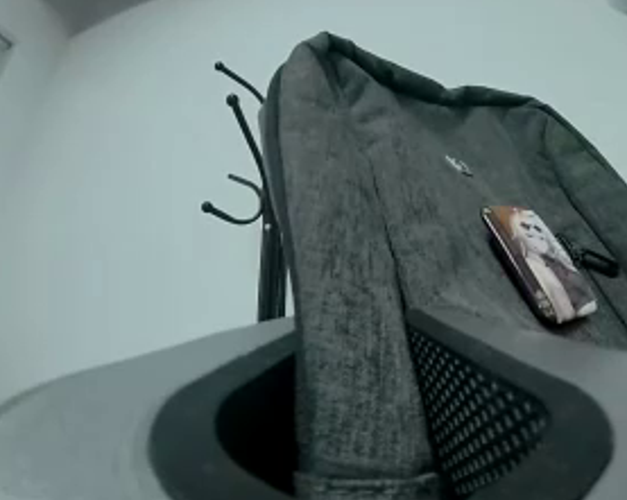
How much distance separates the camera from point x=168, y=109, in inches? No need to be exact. 47
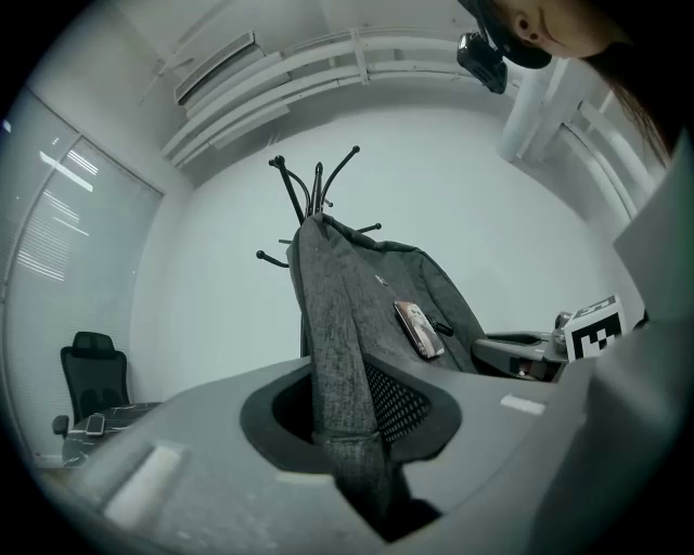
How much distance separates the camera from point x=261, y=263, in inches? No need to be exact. 30
